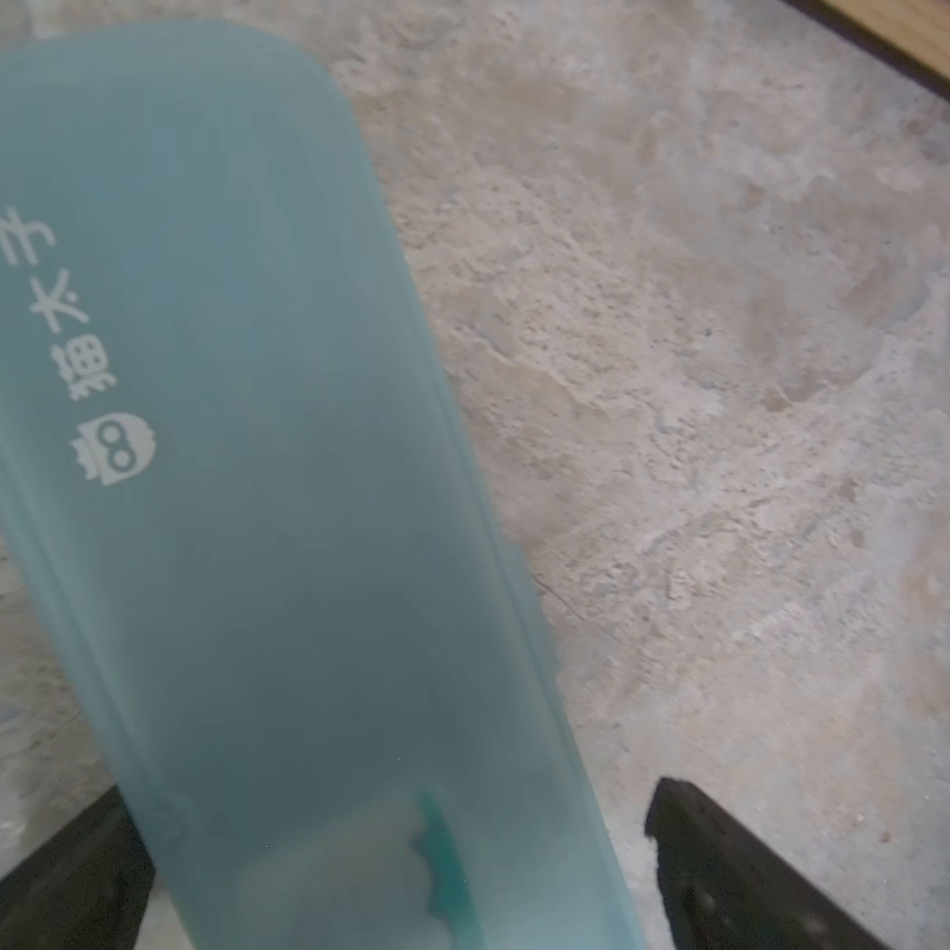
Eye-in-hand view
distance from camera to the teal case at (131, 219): 100 mm.
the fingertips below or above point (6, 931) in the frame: Above.
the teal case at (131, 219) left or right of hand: Left.
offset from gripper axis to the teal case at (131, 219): 52 mm left, then 86 mm up.
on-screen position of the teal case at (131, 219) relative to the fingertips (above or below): Above.
